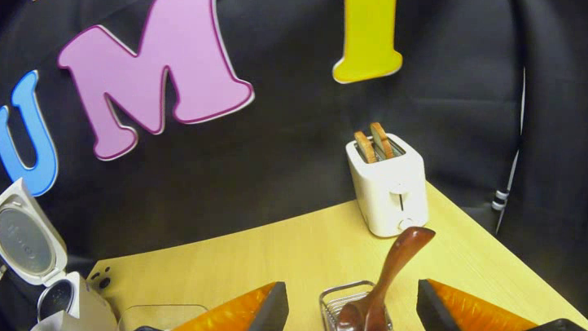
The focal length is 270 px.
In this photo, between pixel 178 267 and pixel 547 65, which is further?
pixel 178 267

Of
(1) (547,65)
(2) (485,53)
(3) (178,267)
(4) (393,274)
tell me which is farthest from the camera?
(3) (178,267)

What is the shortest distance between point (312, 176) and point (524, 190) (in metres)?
0.52

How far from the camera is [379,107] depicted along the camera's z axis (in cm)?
52.5

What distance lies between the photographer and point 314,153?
556mm

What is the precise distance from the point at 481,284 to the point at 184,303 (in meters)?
0.55

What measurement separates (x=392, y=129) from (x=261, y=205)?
0.36 m

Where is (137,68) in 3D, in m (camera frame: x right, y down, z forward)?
(-0.282, -0.190, 0.368)

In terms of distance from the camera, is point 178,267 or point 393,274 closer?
point 393,274

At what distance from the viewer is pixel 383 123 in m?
0.55

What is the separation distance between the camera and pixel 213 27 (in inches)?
14.33

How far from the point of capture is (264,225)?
64.1 cm

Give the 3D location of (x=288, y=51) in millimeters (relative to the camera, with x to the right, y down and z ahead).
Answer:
(-17, -224, 421)

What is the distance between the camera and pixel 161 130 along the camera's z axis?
1.461 feet

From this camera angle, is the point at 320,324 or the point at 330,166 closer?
the point at 320,324

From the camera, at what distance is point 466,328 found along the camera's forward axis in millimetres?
70

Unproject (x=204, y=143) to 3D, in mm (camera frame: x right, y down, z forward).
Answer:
(-175, -49, 486)

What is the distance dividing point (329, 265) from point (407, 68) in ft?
1.56

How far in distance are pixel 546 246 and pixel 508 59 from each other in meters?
0.51

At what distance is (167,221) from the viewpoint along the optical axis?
22.93 inches

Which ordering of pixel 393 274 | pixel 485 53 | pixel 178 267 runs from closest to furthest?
pixel 393 274
pixel 485 53
pixel 178 267

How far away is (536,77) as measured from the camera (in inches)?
13.10

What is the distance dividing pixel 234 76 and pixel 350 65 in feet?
0.71
